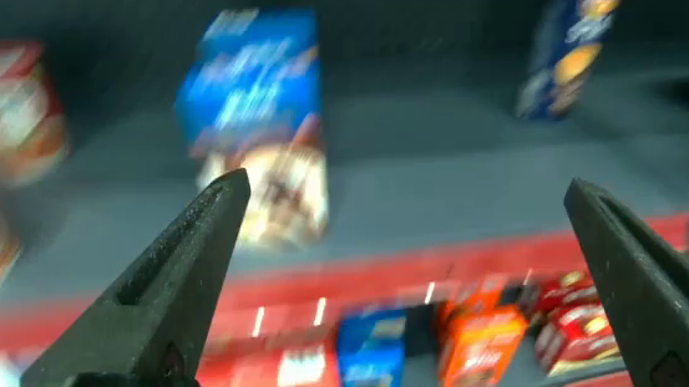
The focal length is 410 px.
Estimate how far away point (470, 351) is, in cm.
60.0
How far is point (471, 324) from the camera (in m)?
0.59
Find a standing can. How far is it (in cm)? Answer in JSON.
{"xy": [570, 50], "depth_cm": 46.0}
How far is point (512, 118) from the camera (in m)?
0.52
